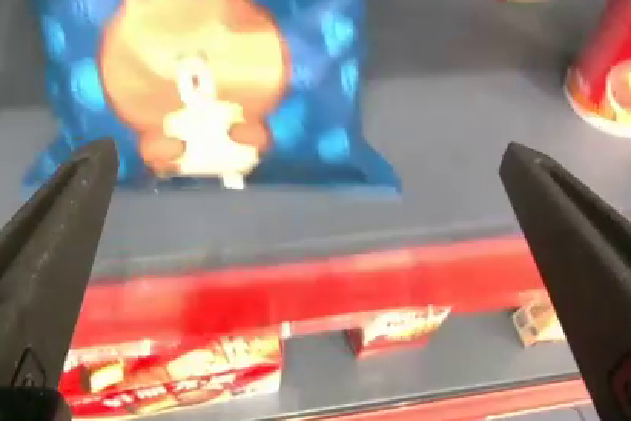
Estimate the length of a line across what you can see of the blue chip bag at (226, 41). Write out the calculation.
Actual size ≈ 15.1 cm
Edges: (45, 41), (363, 41)
Size in pixels = 363 − 45 = 318 px
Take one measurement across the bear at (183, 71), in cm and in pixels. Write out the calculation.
Actual size ≈ 8.9 cm
Edges: (98, 58), (286, 87)
Size in pixels = √((286 − 98)² + (87 − 58)²) = 190 px
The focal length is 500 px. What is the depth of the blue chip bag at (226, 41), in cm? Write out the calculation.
Distance = focal length × actual size / size in pixels = 500 × 15.1 / 318 = 23.7 cm
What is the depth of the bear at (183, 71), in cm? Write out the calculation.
Distance = focal length × actual size / size in pixels = 500 × 8.9 / 190 = 23.4 cm
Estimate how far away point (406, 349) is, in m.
0.655
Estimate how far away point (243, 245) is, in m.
0.269
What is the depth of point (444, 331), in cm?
67.1
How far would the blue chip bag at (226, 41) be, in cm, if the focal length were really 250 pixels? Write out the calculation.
Distance = focal length × actual size / size in pixels = 250 × 15.1 / 318 = 11.9 cm
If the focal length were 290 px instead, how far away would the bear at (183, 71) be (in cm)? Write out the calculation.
Distance = focal length × actual size / size in pixels = 290 × 8.9 / 190 = 13.6 cm
